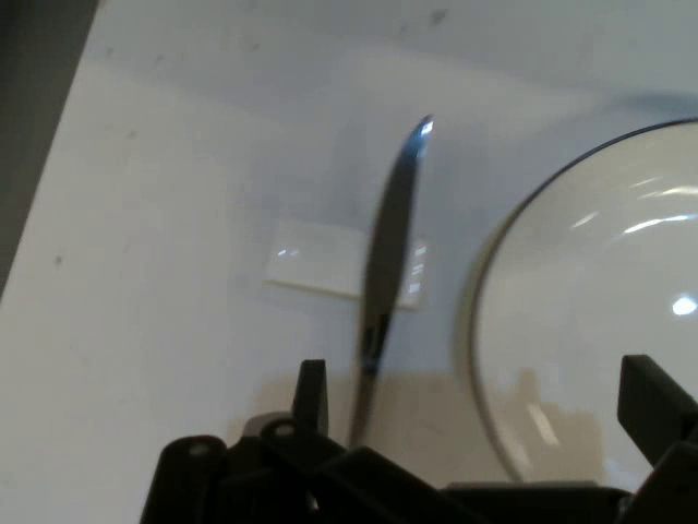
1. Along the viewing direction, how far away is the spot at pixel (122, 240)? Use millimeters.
Roughly 346 mm
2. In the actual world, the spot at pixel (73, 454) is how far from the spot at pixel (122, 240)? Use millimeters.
Roughly 110 mm
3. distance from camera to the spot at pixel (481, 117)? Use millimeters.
Roughly 316 mm
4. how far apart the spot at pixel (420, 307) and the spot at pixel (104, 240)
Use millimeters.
Roughly 170 mm
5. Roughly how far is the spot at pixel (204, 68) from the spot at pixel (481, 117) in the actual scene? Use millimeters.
Roughly 148 mm
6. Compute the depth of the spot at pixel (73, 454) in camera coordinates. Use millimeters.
Roughly 334 mm
